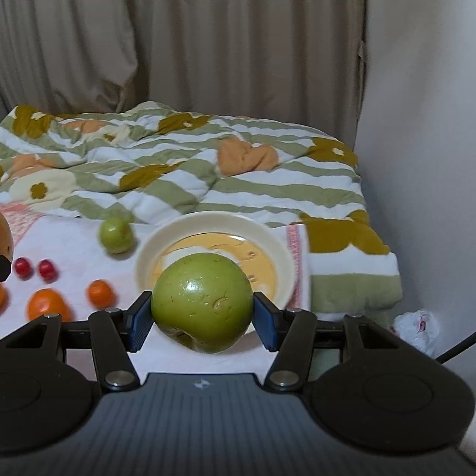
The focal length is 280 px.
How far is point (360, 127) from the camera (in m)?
1.09
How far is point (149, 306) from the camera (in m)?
0.12
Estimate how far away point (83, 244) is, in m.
0.42
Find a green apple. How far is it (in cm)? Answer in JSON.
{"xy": [201, 298], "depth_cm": 11.5}
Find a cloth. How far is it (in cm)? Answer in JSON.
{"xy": [66, 241], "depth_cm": 42.5}
